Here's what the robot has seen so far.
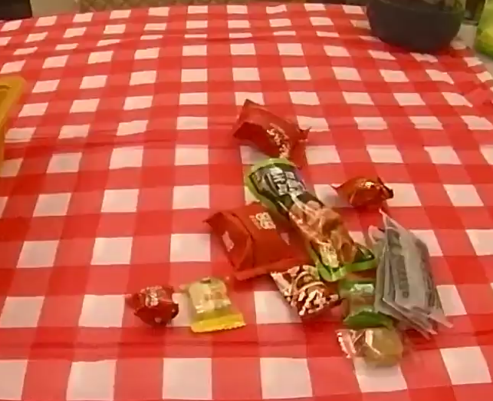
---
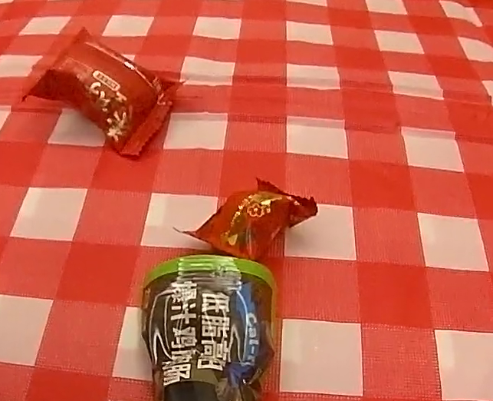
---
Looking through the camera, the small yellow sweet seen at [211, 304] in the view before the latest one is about 33.9 cm away.
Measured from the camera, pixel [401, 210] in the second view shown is 23.3 cm away.
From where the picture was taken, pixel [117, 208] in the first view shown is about 42.8 cm away.
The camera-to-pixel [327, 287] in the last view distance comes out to 20.4 cm.
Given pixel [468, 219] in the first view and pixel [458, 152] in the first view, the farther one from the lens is pixel [458, 152] in the first view.
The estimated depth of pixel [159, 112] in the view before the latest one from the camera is 54.0 cm.
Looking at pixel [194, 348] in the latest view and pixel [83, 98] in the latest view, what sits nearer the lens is pixel [194, 348] in the latest view.
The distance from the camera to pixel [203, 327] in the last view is 14.9 cm.
